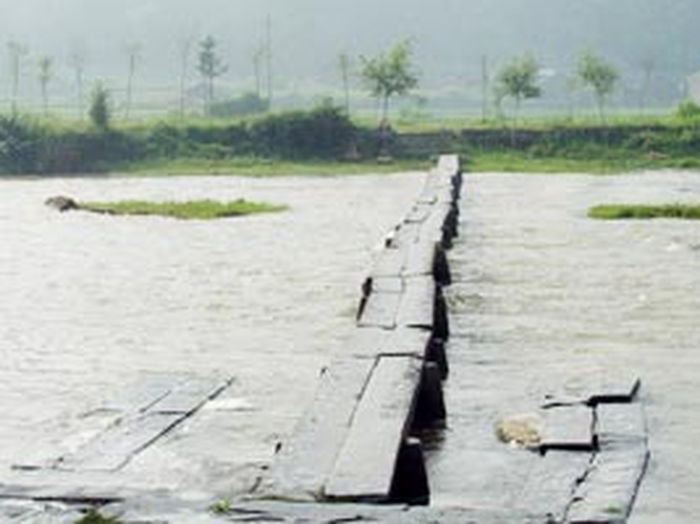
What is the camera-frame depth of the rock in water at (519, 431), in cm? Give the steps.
Opposite edges: (496, 430), (541, 430)
Actual size across the view ≈ 39.5 cm
Apparent size = 541 - 496 = 45 px
Focal length ≈ 1350 px
Distance from the camera = focal length × actual size / apparent size = 1350 × 39.5 / 45 = 1185.0 cm
